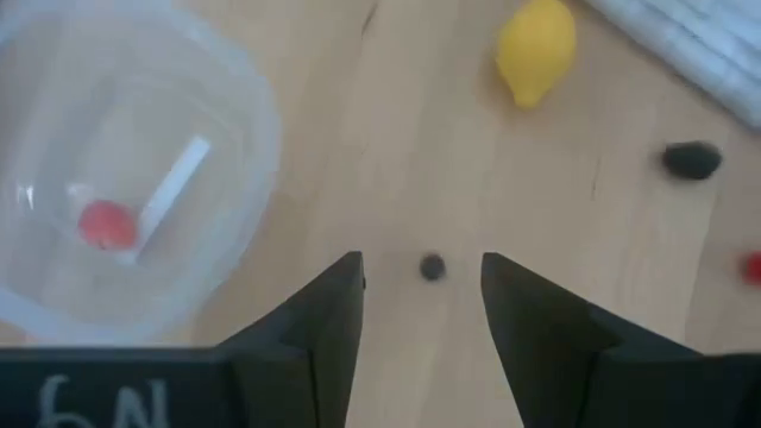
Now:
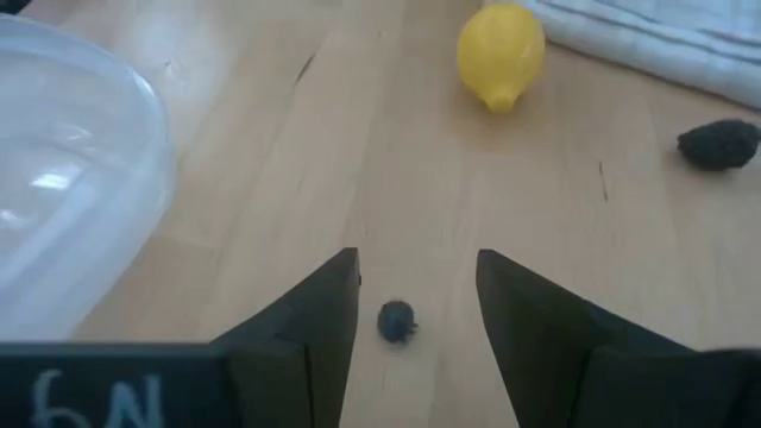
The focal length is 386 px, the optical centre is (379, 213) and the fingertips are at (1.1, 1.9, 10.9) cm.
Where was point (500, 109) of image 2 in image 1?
[524, 106]
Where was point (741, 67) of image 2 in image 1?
[748, 87]
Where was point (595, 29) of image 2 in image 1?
[646, 19]
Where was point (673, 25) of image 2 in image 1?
[715, 26]
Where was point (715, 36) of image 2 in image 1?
[744, 47]
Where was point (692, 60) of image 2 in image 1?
[713, 68]
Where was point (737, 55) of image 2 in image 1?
[750, 73]
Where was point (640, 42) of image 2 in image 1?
[678, 41]
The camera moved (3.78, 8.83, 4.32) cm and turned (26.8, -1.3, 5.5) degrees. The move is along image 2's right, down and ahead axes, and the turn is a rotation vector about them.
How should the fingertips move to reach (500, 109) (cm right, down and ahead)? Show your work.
Same point in image 1: (524, 106)
Lens distortion: small
Without the rotation = (524, 106) rotated by (-26.8, 1.3, -5.5) degrees = (528, 276)
Shift in y = 276 - 109 = 167 px
Pixels from centre = 276 - 213 = 63 px
Depth = (focal length * move down - pixels from centre * move ahead) / shift = (386 * 8.83 - 63 * 4.32) / 167 = (3408.38 - 272.16) / 167 = 3136.22 / 167 = 18.8 cm
Right of the camera = (x - centre x) * depth / focal length = (500 - 379) * 18.8 / 386 = 5.9 cm
Down from the camera = (y - centre y) * depth / focal length = (109 - 213) * 18.8 / 386 = -5.1 cm
Offset = (right, down, depth) - fingertips = (5.9, -5.1, 18.8) - (1.1, 1.9, 10.9) = (4.8, -7.0, 7.9) cm
Is that point where the fingertips would close? no
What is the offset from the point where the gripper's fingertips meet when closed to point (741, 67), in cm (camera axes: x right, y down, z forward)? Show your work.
Same point in image 1: (748, 87)
Lens distortion: small
Without the rotation = (748, 87) rotated by (-26.8, 1.3, -5.5) degrees = (738, 237)
Shift in y = 237 - 67 = 170 px
Pixels from centre = 237 - 213 = 24 px
Depth = (focal length * move down - pixels from centre * move ahead) / shift = (386 * 8.83 - 24 * 4.32) / 170 = (3408.38 - 103.68) / 170 = 3304.7 / 170 = 19.4 cm
Right of the camera: about 18.4 cm
Down from the camera: about -7.5 cm
Offset = (right, down, depth) - fingertips = (18.4, -7.5, 19.4) - (1.1, 1.9, 10.9) = (17.3, -9.4, 8.5) cm
Is that point where the fingertips would close? no
